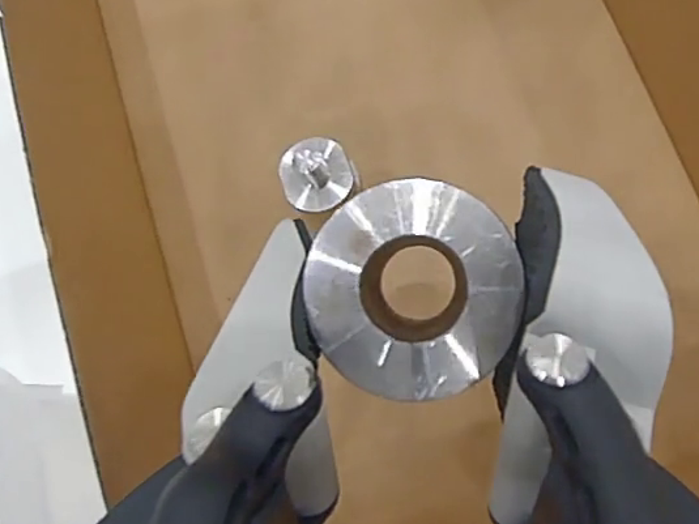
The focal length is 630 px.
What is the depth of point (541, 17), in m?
0.255
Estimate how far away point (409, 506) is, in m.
0.219
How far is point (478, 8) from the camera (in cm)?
25.8
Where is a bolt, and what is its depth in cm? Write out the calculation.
Location: (320, 171)
Edges: (285, 194), (347, 155)
Apparent size = √((347 − 285)² + (194 − 155)²) = 73 px
Actual size ≈ 2.3 cm
Depth = focal length × actual size ÷ apparent size = 630 × 2.3 ÷ 73 = 19.8 cm
